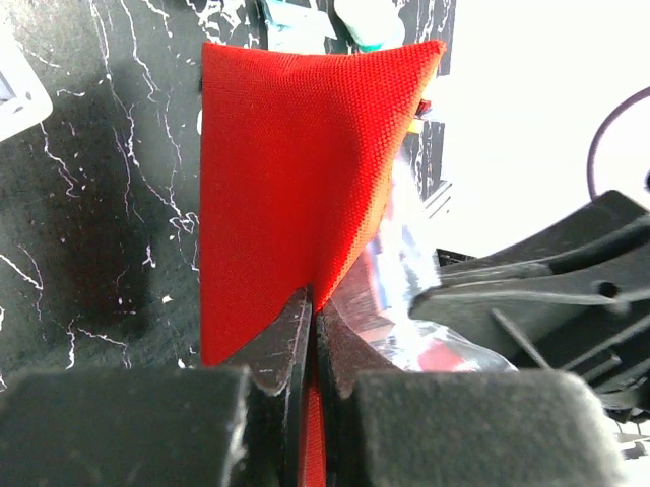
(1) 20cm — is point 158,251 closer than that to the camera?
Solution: No.
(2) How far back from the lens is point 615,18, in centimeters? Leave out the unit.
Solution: 55.1
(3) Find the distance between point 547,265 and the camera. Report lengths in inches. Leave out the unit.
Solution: 6.8
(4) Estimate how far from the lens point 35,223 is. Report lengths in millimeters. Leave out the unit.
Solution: 191
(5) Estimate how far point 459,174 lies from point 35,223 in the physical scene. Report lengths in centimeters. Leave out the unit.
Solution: 72.2
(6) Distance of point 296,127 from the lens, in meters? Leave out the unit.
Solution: 0.129
